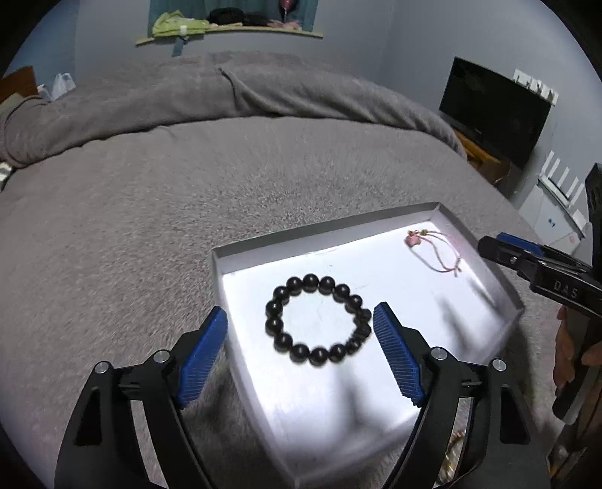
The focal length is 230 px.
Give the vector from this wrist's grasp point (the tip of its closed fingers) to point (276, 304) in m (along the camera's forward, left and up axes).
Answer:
(0.053, 0.019, -0.011)

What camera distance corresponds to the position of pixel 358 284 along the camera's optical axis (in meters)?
0.218

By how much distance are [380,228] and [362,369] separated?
6.28 inches

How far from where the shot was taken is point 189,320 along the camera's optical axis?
0.175m

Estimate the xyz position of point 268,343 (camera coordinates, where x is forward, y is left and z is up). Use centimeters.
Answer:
(17.2, 2.6, -7.5)

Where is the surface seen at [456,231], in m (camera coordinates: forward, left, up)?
(0.262, -0.210, 0.023)

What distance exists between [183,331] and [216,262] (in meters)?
0.067

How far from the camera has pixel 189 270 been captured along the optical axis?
0.680ft

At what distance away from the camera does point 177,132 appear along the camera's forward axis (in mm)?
418

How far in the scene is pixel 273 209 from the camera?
27.5 centimetres

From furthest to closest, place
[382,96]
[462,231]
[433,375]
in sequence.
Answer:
[382,96], [462,231], [433,375]

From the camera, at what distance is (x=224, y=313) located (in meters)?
0.114

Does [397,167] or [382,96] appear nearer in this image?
[397,167]

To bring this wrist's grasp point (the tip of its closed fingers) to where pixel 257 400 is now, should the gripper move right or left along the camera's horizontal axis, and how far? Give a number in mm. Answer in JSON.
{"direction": "left", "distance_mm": 31}

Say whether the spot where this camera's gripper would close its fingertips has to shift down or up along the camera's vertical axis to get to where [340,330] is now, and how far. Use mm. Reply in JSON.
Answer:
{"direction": "down", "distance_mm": 34}

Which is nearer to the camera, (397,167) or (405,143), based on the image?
(397,167)

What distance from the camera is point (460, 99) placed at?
3.157ft

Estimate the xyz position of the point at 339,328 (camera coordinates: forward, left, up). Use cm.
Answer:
(18.6, -3.3, -6.8)

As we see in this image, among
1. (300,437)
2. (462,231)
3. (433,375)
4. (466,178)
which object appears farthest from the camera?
(466,178)

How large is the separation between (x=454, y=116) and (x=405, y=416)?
64.07 inches

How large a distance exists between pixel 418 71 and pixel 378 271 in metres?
2.187

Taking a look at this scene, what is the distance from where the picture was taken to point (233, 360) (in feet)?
0.450

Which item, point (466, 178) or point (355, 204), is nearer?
point (355, 204)

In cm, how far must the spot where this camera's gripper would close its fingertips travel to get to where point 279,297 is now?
6.2

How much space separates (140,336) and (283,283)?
0.469ft

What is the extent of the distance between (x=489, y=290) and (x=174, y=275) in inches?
14.40

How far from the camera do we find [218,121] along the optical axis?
1.512ft
